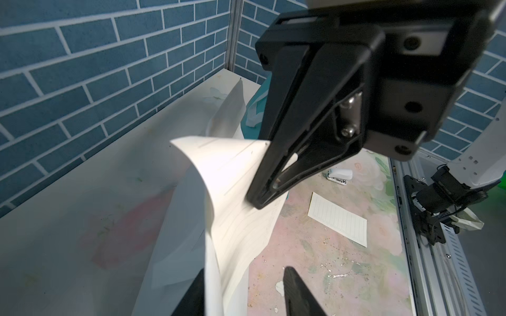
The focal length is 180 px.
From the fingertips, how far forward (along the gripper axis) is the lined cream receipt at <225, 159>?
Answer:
Around 0.7cm to go.
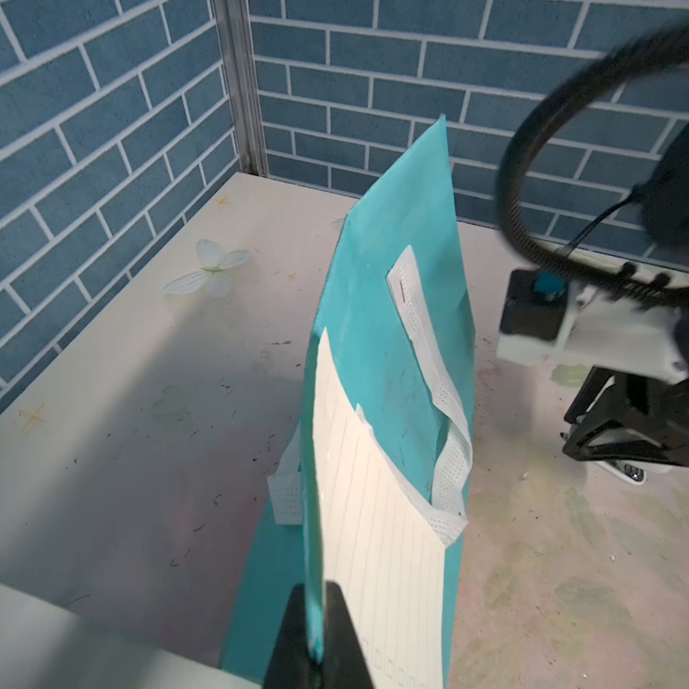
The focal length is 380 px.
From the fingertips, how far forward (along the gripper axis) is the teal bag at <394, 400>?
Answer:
Around 9.1cm to go.
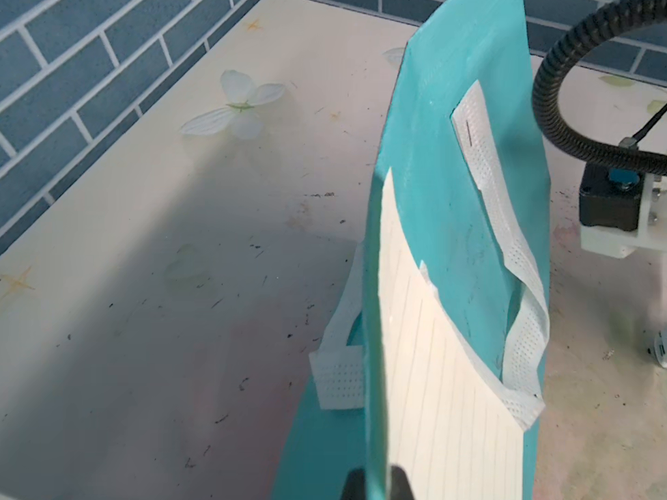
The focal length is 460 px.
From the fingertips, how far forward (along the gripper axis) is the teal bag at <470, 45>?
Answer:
Around 12.3cm to go.
